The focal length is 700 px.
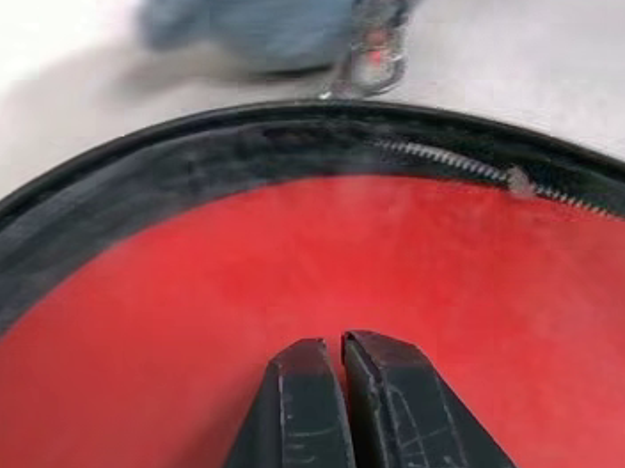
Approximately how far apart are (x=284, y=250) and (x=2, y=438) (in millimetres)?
56

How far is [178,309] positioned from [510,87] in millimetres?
111

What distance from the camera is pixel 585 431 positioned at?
4.15 inches

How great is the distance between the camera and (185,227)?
0.128m

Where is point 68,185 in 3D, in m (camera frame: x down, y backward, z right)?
(-0.010, -0.134, -0.048)

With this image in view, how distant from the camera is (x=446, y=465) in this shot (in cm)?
6.7

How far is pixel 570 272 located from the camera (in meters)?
0.128

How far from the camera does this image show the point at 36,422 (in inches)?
3.97

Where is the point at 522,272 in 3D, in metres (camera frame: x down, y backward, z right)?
(0.007, -0.127, 0.037)

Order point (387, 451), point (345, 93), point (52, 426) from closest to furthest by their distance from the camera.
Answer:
point (387, 451) → point (52, 426) → point (345, 93)

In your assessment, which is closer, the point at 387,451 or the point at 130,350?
the point at 387,451

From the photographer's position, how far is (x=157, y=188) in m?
0.135

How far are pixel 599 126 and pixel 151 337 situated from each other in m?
0.121

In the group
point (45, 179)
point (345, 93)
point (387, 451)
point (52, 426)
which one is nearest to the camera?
point (387, 451)

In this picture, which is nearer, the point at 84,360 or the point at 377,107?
the point at 84,360

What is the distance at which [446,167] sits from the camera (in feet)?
0.469

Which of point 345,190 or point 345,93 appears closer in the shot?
point 345,190

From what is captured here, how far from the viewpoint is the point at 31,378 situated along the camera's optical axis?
106 mm

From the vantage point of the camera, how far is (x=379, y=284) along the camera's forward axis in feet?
0.401

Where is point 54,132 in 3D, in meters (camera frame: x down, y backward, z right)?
(-0.027, -0.182, -0.068)

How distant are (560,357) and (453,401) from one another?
0.047 metres

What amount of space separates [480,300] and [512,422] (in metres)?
0.024

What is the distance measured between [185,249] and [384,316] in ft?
0.122
